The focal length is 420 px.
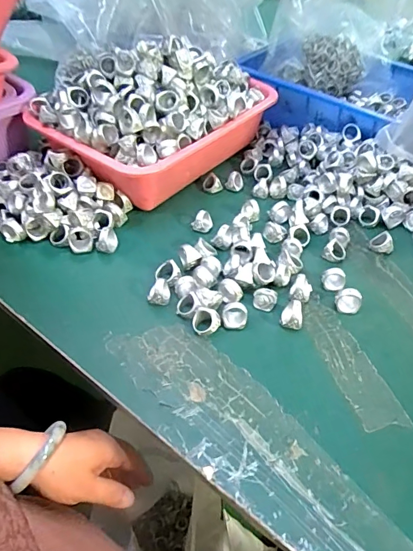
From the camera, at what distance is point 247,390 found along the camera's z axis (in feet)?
1.22

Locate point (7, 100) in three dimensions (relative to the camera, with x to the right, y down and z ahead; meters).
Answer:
(-0.238, -0.210, 0.542)

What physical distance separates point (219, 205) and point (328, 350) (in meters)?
0.25

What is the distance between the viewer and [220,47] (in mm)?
689

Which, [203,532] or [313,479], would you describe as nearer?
[313,479]

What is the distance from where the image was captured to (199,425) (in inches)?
13.76

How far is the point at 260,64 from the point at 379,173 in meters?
0.32

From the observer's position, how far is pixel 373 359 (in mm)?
393

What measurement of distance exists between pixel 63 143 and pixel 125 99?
88 millimetres

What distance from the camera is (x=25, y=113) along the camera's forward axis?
1.779 ft

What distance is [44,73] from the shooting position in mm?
835

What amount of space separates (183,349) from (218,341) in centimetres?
3.5

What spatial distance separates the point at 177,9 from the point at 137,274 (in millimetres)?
520

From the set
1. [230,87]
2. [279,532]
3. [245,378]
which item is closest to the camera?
[279,532]

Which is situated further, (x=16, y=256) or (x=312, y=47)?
(x=312, y=47)

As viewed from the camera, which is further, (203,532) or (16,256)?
(203,532)

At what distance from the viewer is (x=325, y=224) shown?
519mm

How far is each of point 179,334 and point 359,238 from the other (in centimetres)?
26.1

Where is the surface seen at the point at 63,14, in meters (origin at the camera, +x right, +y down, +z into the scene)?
(-0.225, -0.415, 0.716)

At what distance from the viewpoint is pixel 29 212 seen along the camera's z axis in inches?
19.56

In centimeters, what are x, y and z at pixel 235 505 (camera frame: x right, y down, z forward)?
(2.2, 17.3, 30.8)

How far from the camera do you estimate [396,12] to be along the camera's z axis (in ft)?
2.96

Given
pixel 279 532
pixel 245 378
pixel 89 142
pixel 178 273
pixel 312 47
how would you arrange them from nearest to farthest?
pixel 279 532
pixel 245 378
pixel 178 273
pixel 89 142
pixel 312 47
